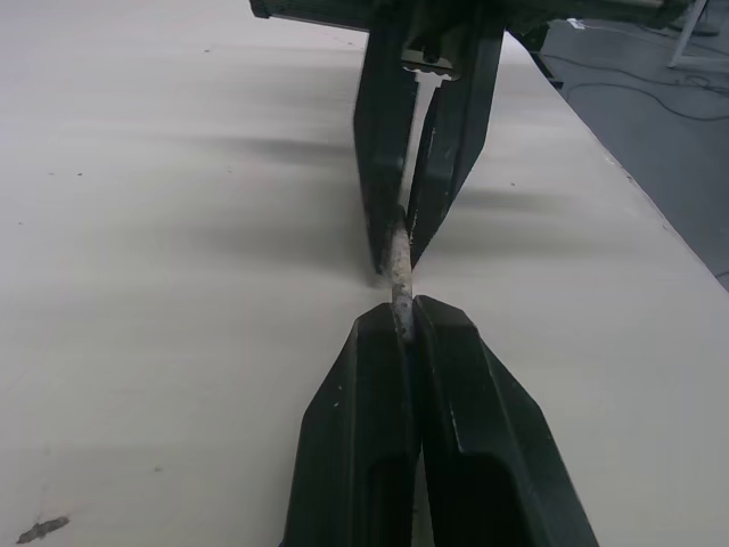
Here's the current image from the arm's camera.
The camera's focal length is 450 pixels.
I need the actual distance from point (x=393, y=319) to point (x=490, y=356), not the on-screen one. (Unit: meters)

0.020m

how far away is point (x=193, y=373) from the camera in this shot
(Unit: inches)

4.0in

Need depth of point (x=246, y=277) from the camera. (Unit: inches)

4.9in

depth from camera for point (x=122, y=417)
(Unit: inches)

3.7in

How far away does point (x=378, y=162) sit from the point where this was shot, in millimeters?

116mm

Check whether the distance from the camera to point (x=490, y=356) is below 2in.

no

